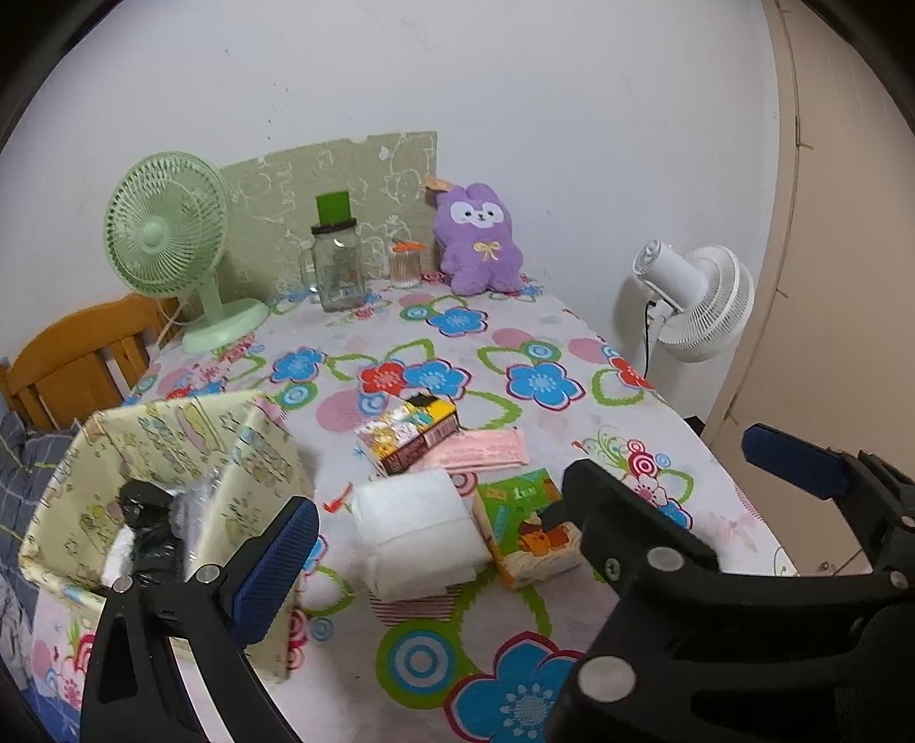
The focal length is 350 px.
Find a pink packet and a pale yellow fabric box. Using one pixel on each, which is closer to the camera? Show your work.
Pink packet: pixel (468, 450), depth ≈ 27.2 cm
Pale yellow fabric box: pixel (170, 439), depth ≈ 19.2 cm
Comparison: 19.2 < 27.2
Closer: pale yellow fabric box
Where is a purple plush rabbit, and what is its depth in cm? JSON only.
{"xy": [481, 259], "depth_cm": 52.1}
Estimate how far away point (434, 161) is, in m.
0.529
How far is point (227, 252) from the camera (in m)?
0.521
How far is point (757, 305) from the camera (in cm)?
83.3
